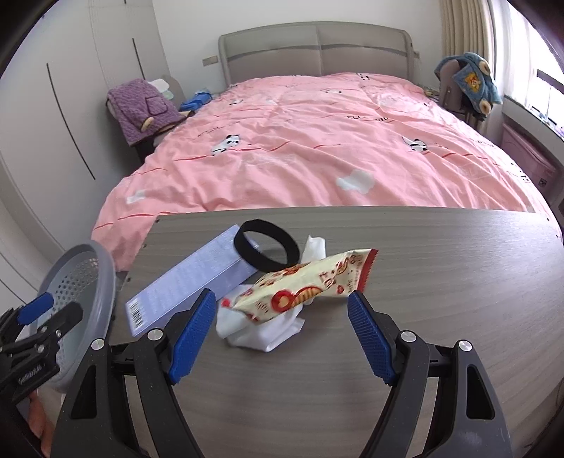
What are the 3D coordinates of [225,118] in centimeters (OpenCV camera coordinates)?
(-25.0, -51.8, 83.0)

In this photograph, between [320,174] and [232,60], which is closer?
[320,174]

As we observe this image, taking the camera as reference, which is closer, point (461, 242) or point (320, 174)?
point (461, 242)

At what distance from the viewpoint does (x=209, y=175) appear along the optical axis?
50.5 centimetres

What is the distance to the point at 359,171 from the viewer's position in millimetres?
399

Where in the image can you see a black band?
(264,247)

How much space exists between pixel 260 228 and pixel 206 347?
0.123m

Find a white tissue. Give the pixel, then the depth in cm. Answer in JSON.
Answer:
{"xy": [261, 331], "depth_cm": 15.6}

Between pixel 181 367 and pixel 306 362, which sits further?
pixel 306 362

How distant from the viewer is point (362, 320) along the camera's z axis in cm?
9.2

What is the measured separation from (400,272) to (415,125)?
2.188 feet

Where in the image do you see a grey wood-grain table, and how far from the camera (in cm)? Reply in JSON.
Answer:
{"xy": [423, 282], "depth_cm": 18.1}

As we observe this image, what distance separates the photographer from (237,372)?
154mm

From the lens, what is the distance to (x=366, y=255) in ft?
0.569

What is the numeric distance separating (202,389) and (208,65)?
255.1 cm

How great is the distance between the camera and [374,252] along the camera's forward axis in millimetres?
175

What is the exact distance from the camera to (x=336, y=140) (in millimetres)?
517

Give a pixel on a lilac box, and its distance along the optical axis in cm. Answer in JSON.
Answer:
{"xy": [190, 282], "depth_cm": 18.2}

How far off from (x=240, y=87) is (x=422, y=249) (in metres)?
1.785

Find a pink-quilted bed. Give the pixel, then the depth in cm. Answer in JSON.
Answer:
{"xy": [317, 141], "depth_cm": 52.1}

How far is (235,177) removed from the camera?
0.487 m

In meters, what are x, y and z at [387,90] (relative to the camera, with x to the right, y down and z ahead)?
(0.713, -0.988, 1.087)

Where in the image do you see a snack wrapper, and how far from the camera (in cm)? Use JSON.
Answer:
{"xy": [303, 285], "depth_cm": 13.9}
